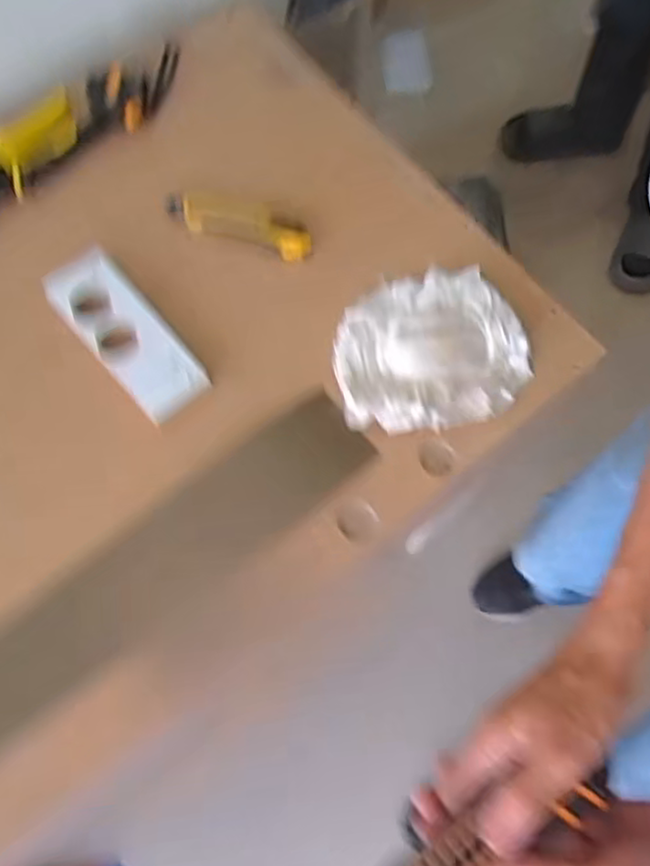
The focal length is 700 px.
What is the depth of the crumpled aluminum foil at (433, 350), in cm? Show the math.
Opposite edges: (333, 352), (531, 353)
Actual size ≈ 19.4 cm
Size in the image = √((531 - 333)² + (353 - 352)²) = 198 px
Distance = focal length · actual size / size in the image = 700 · 19.4 / 198 = 68.6 cm
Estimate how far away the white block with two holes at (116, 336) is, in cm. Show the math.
Opposite edges: (64, 266), (185, 405)
Actual size ≈ 17.7 cm
Size in the image = √((185 - 64)² + (405 - 266)²) = 184 px
Distance = focal length · actual size / size in the image = 700 · 17.7 / 184 = 67.3 cm
